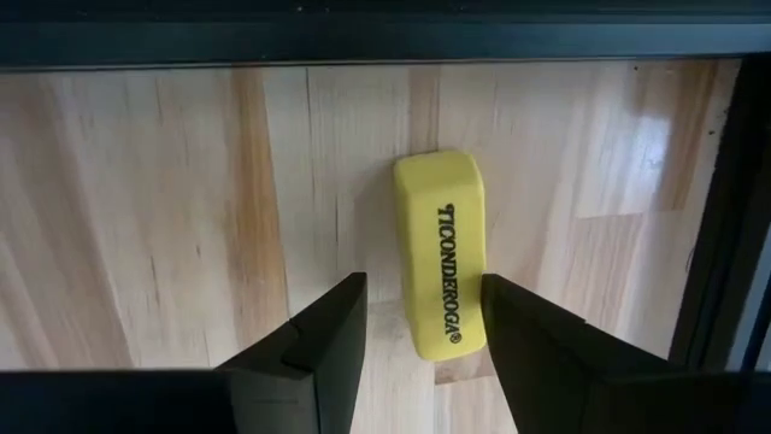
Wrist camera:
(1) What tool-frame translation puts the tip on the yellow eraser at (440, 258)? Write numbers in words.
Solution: Right by four millimetres, up by ten millimetres, back by one millimetre
